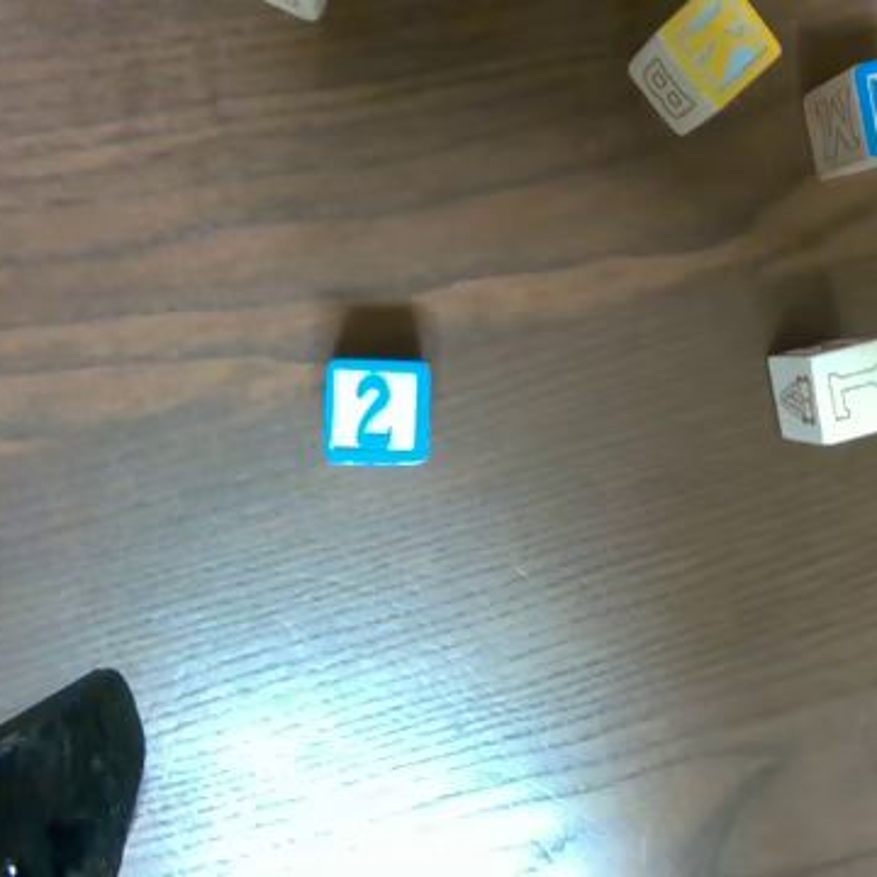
how far r the fingers from the yellow block at (719, 40)
I need it in cm. Tell me briefly. My estimate: 22.0 centimeters.
What lateral offset separates the pale end cube at (873, 110) from the gripper's fingertips (cm)? Reply in plain English. 11.2 centimeters to the right to line up with the pale end cube at (873, 110).
how much further does the gripper need to advance to be level with the pale end cube at (873, 110)
I need it in cm. Answer in a sentence. The pale end cube at (873, 110) is 20.1 centimeters ahead.
As the gripper's camera sees it, which way, up or down, to aim at the pale end cube at (873, 110)? Answer in a sentence. Shift up.
